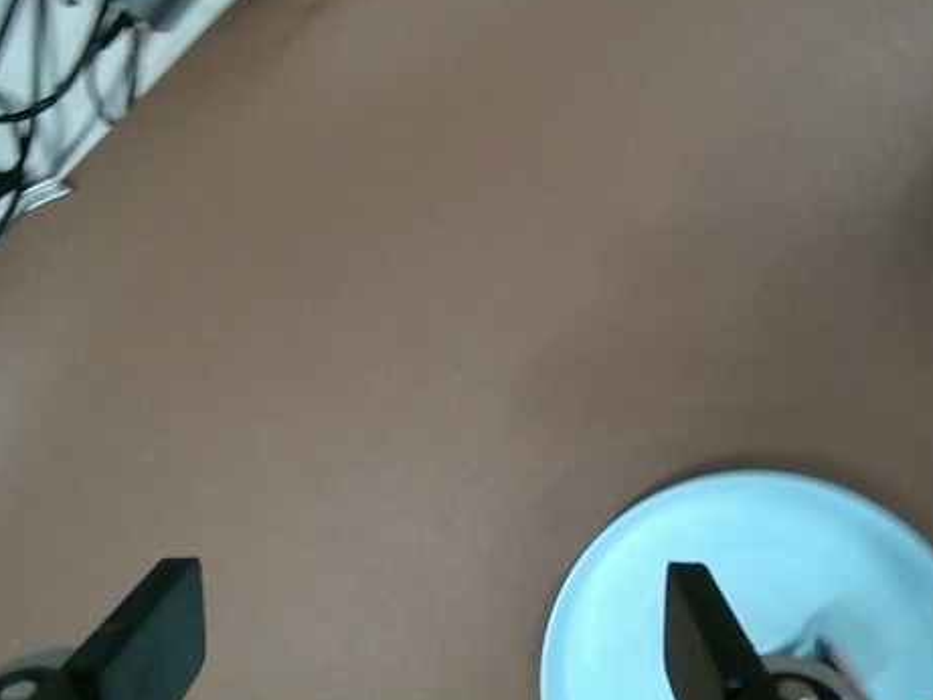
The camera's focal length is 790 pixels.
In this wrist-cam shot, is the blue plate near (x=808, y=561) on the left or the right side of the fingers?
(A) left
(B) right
(B)
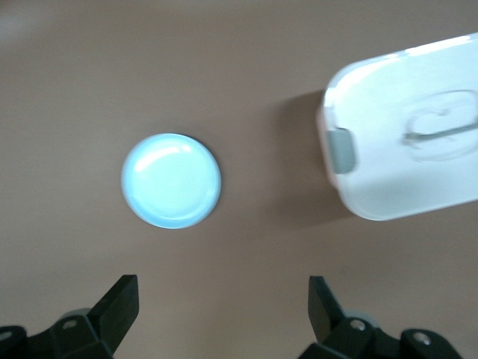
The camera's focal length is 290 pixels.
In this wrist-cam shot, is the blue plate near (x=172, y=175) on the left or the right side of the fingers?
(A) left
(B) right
(A)
